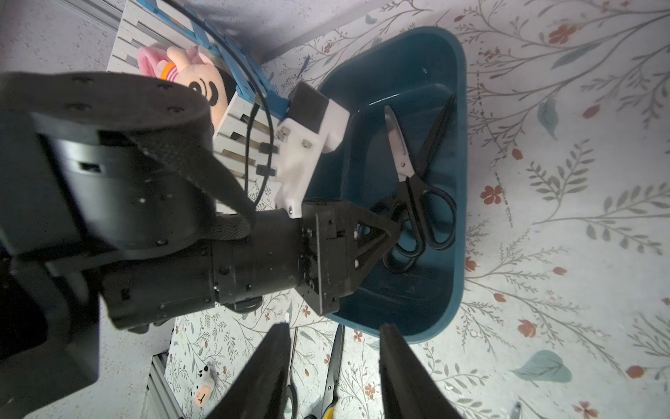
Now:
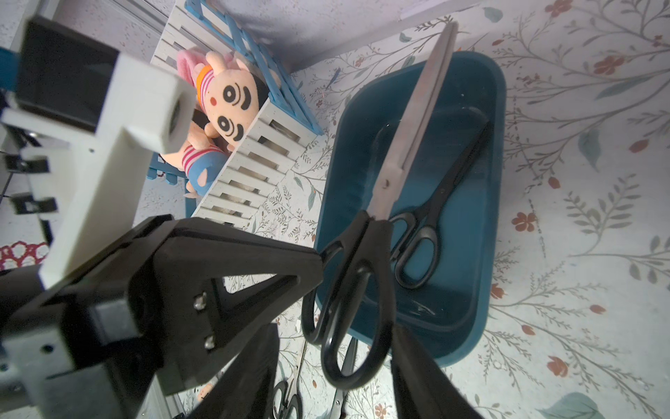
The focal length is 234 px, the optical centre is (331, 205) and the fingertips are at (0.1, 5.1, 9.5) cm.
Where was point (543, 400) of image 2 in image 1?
[515, 361]
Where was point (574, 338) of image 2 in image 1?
[540, 300]
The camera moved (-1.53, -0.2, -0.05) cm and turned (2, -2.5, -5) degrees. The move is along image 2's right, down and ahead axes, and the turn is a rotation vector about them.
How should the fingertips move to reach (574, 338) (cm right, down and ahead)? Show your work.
In image 1: (540, 300)
Lens distortion: small
With the camera's turn undone = (540, 300) rotated by (-2, 2.5, 5) degrees = (553, 333)
Parallax in x = 553 - 574 = -21 px
Pixels from centre = 553 - 331 = 222 px
Depth = (focal length * move right - pixels from centre * move ahead) / parallax = (234 * (-1.53) - 222 * (-0.05)) / (-21) = (-358.02 - (-11.1)) / (-21) = -346.92 / (-21) = 16.5 cm
Right of the camera: about 17.1 cm
Down from the camera: about 8.8 cm
Offset = (right, down, depth) - fingertips = (17.1, 8.8, 16.5) - (0.1, 5.1, 9.5) = (17.0, 3.7, 7.0) cm
Between the fingers? no
